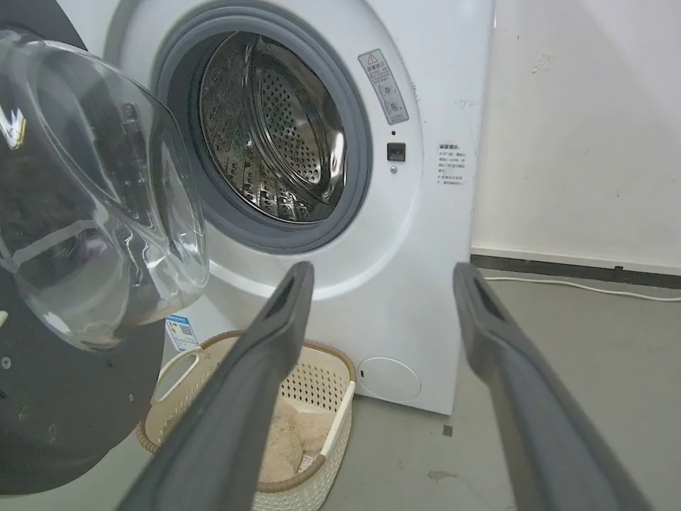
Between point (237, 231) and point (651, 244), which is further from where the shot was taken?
point (651, 244)
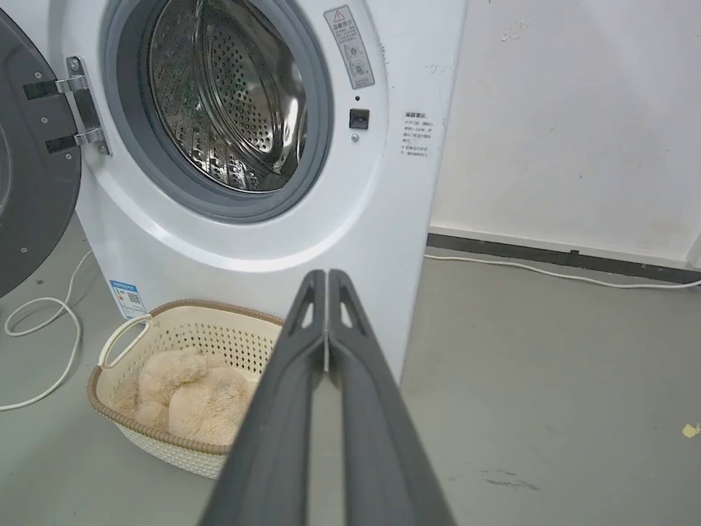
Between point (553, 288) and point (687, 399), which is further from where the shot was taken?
point (553, 288)
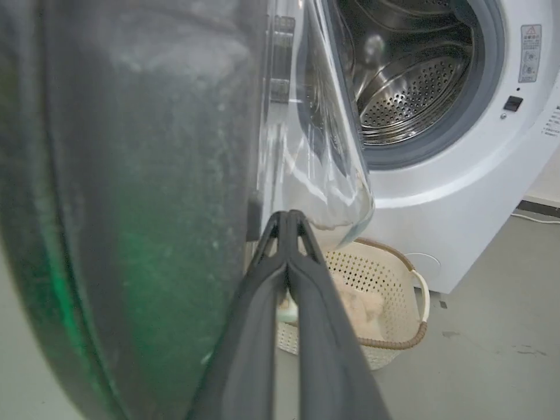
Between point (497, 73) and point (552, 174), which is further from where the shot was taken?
point (552, 174)
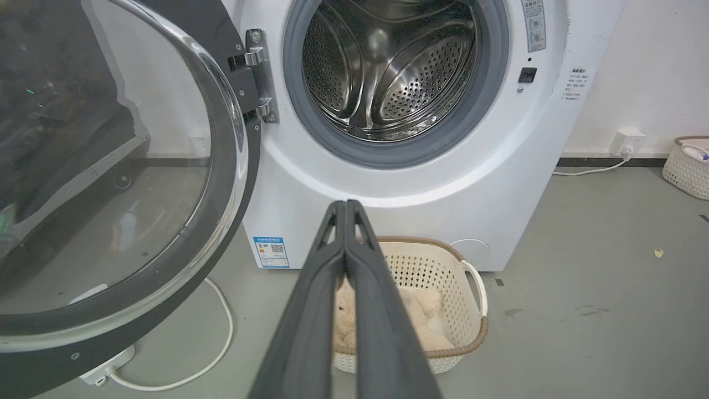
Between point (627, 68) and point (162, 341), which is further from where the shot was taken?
point (627, 68)
